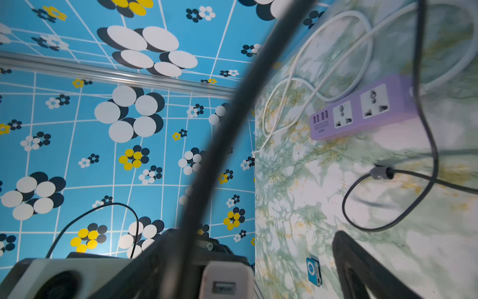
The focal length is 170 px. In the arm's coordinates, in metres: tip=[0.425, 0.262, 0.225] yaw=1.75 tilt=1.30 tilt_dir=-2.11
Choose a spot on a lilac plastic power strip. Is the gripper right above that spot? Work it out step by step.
Lilac plastic power strip: at (381, 105)
Where the gripper would land: (450, 219)
Error right in the image ≈ -0.028 m
Error up in the image ≈ 0.122 m
Image right, in the arm's axes = (cos(yaw), sin(yaw)) = (cos(1.75), sin(1.75)) = (-0.178, 0.984)
Image up, in the arm's axes = (-sin(yaw), cos(yaw)) = (-0.984, -0.178)
Move = error right × image right + error up × image up = -0.028 × (-0.178, 0.984) + 0.122 × (-0.984, -0.178) = (-0.115, -0.049) m
New position = tip + move = (0.425, 0.262) + (-0.115, -0.049) = (0.310, 0.213) m
Distance to move = √((-0.115)² + (-0.049)²) = 0.125 m
Lined up (within 0.02 m)? 0.125 ≥ 0.02, so no
